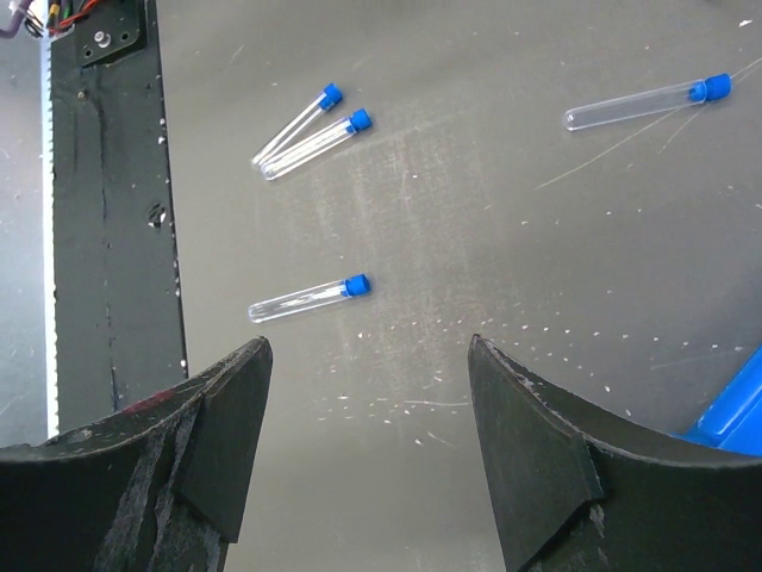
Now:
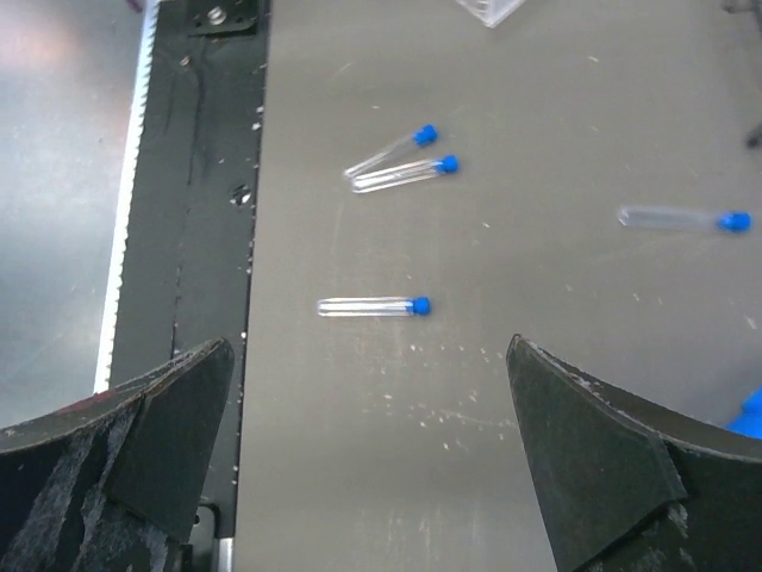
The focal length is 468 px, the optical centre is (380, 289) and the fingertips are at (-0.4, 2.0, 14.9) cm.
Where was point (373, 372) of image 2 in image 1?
[322, 373]
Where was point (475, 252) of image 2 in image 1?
[408, 209]
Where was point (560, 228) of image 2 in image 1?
[499, 155]
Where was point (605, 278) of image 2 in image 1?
[565, 199]
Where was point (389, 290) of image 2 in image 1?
[323, 277]
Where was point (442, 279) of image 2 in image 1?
[377, 250]
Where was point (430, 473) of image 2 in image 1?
[406, 478]
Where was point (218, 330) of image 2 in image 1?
[157, 364]
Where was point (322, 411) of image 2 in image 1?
[276, 429]
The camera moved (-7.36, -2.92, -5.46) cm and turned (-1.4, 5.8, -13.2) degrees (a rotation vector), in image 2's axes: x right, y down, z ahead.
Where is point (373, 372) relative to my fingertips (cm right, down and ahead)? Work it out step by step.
In image 1: (322, 373)
Lens distortion: small
Without the rotation = (322, 373) rotated by (1.4, -5.8, 13.2) degrees = (257, 342)
Parallax in x = 257 - 373 = -116 px
Pixels from centre = 257 - 380 = -123 px
Depth = (focal length * move right - pixels from centre * move ahead) / parallax = (468 * (-7.36) - (-123) * (-5.46)) / (-116) = (-3444.48 - 671.58) / (-116) = -4116.06 / (-116) = 35.5 cm
Right of the camera = (x - centre x) * depth / focal length = (373 - 380) * 35.5 / 468 = -0.5 cm
Down from the camera = (y - centre y) * depth / focal length = (372 - 289) * 35.5 / 468 = 6.3 cm
From the fingertips = (right, down, depth) - fingertips = (-0.5, 6.3, 35.5) - (-0.4, 2.0, 14.9) = (-0.1, 4.3, 20.6) cm
Between the fingers? no
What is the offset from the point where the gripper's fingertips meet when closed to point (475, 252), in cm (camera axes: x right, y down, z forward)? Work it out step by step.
In image 1: (408, 209)
Lens distortion: small
Without the rotation = (408, 209) rotated by (1.4, -5.8, 13.2) degrees = (380, 201)
Parallax in x = 380 - 475 = -95 px
Pixels from centre = 380 - 380 = 0 px
Depth = (focal length * move right - pixels from centre * move ahead) / parallax = (468 * (-7.36) - 0 * (-5.46)) / (-95) = (-3444.48 - 0) / (-95) = -3444.48 / (-95) = 36.3 cm
Right of the camera = (x - centre x) * depth / focal length = (475 - 380) * 36.3 / 468 = 7.4 cm
Down from the camera = (y - centre y) * depth / focal length = (252 - 289) * 36.3 / 468 = -2.9 cm
From the fingertips = (right, down, depth) - fingertips = (7.4, -2.9, 36.3) - (-0.4, 2.0, 14.9) = (7.8, -4.9, 21.4) cm
Between the fingers? no
